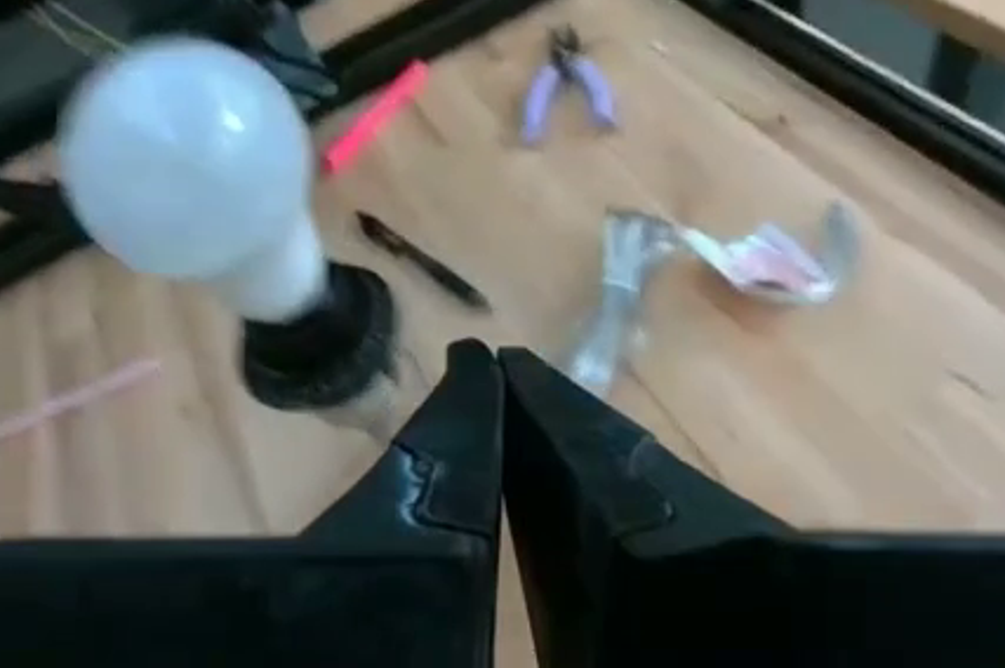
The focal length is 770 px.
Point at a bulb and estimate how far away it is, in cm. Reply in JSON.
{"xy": [187, 163], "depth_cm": 17.0}
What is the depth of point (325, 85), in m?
0.610
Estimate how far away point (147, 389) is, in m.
0.494
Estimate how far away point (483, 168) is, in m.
0.529
